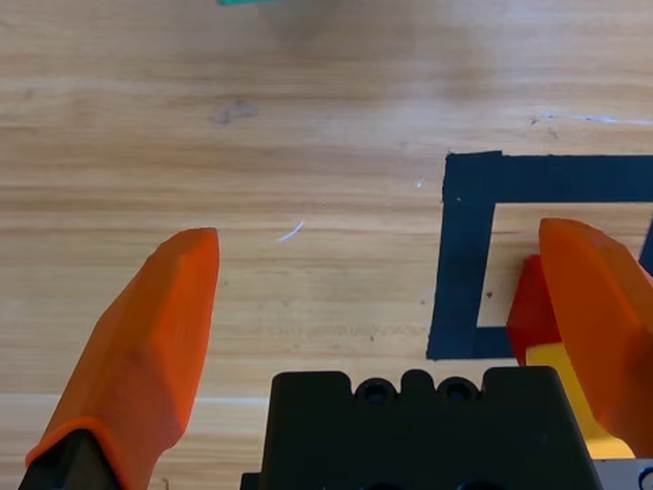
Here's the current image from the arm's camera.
What's the range from the camera to the surface at (x=341, y=39)?
Approximately 17.7 cm.
Distance of the tape square @ (x=466, y=253) relative to the red cube @ (x=532, y=312)?
Approximately 3.4 cm.
What's the spatial distance between the surface at (x=341, y=39) and the surface at (x=143, y=346)?
Approximately 12.2 cm.
Quick one: the surface at (x=458, y=211) or the surface at (x=636, y=377), which is farther out from the camera?
The surface at (x=458, y=211).
Please compute the straight-line distance between the surface at (x=261, y=250) and the surface at (x=636, y=377).
Approximately 15.5 cm.
